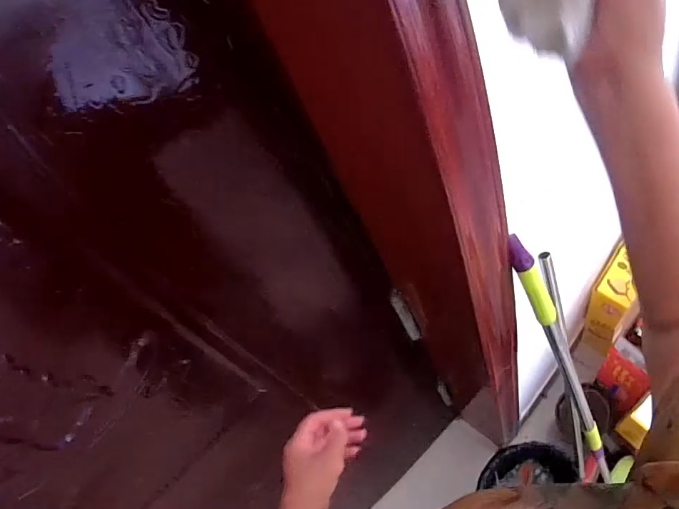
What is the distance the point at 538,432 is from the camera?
1238mm

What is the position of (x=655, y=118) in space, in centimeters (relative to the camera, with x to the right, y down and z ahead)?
(16.4, -6.8, 17.7)

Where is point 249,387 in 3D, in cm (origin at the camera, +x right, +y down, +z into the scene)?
(-13.4, 19.8, 62.1)

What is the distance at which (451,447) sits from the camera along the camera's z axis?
53.96 inches

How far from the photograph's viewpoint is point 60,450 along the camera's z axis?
432 millimetres

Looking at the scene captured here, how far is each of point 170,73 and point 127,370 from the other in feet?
1.097

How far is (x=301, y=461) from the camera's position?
0.415m

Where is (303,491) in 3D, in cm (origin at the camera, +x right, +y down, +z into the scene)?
(-3.7, 23.7, 39.2)

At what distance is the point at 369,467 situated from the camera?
117.4cm

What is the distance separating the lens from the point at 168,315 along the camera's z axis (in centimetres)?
48.5

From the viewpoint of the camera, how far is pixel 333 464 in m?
0.415

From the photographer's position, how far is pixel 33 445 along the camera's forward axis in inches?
15.74

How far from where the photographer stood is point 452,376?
113.0 cm
